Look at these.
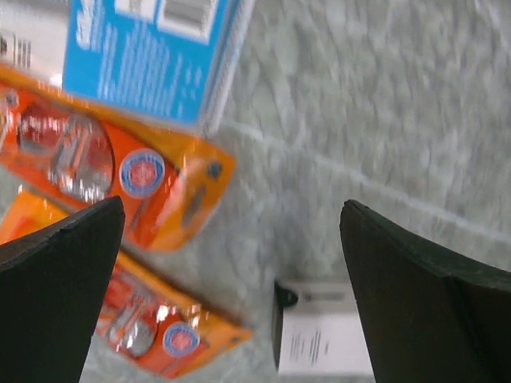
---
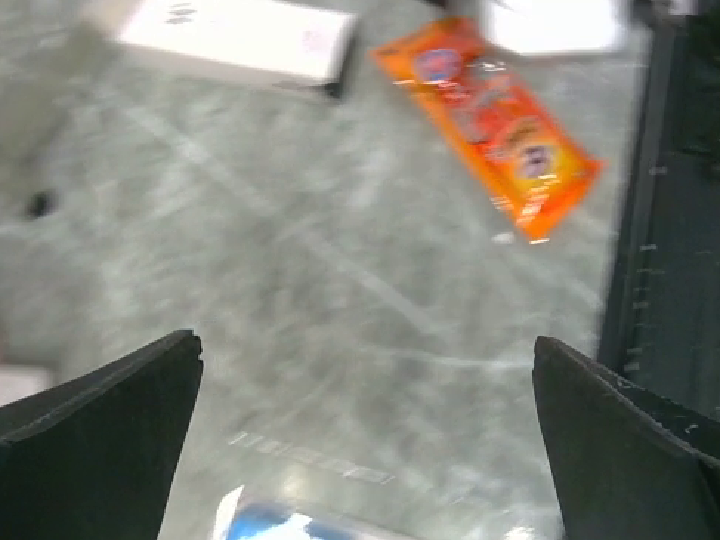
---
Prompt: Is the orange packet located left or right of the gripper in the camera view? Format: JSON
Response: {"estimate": "right"}

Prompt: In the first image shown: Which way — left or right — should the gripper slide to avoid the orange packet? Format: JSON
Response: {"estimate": "right"}

